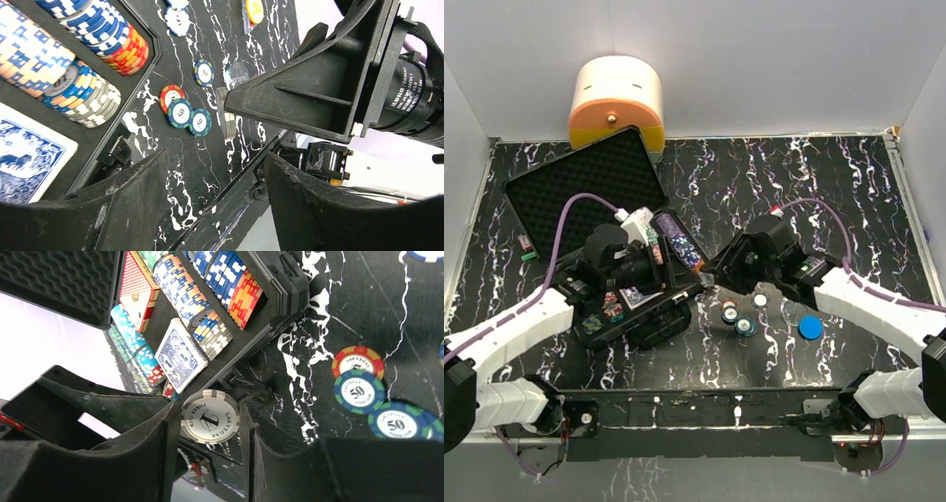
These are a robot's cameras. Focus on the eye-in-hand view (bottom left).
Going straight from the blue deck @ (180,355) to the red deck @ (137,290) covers 104 millimeters.
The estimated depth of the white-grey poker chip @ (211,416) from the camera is 148 millimeters.
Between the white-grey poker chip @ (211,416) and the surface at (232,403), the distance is 16 millimeters.
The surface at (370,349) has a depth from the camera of 180 millimeters.
